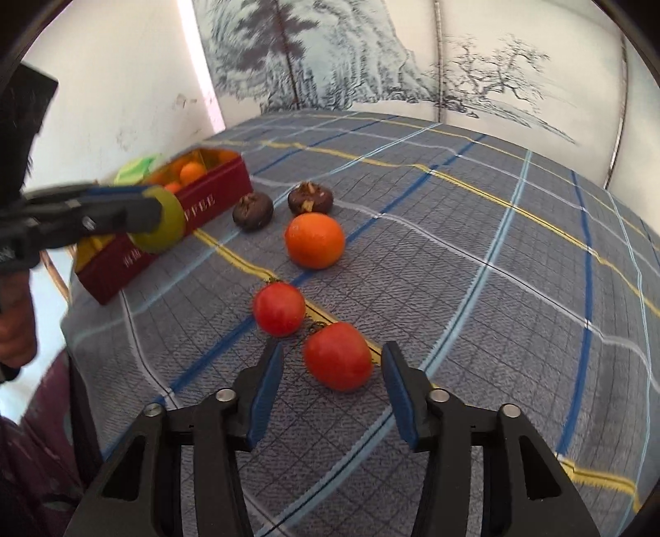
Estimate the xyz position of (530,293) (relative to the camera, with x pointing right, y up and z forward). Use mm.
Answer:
(150, -10, 147)

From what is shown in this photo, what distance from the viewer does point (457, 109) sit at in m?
0.492

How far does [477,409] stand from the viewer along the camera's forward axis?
0.224 ft

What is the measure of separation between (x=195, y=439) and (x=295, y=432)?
0.235ft

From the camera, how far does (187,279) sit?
198mm

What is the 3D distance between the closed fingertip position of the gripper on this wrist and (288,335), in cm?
3.6

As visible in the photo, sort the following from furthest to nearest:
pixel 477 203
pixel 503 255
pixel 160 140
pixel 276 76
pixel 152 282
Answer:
pixel 160 140 → pixel 276 76 → pixel 477 203 → pixel 152 282 → pixel 503 255

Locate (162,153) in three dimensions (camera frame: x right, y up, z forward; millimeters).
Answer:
(-792, 597, 889)

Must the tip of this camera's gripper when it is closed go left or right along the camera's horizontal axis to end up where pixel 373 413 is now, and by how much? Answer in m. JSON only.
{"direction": "right", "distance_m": 0.021}

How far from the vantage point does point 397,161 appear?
0.303 meters

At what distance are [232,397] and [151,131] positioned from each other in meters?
1.281

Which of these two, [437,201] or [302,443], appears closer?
[302,443]

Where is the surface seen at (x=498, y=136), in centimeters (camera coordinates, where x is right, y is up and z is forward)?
(42.5, 36.3, 46.2)

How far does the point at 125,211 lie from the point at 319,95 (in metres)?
0.831

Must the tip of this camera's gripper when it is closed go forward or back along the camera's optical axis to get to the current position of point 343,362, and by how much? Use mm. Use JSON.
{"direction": "back", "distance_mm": 18}

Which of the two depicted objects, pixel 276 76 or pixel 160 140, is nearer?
pixel 276 76

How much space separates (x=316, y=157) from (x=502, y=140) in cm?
40.1

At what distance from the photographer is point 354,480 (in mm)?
93

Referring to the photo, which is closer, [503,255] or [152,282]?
[503,255]

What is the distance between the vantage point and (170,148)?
3.003 feet

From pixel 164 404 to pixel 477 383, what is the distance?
189 millimetres

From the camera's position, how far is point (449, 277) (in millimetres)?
168

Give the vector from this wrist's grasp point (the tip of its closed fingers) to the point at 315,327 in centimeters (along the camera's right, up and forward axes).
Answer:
(-1.0, 0.8, 2.4)

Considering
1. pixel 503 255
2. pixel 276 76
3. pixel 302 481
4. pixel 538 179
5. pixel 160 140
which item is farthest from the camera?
pixel 160 140

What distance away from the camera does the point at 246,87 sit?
778 mm

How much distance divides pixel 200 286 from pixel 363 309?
0.133 meters

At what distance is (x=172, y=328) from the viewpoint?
162 mm
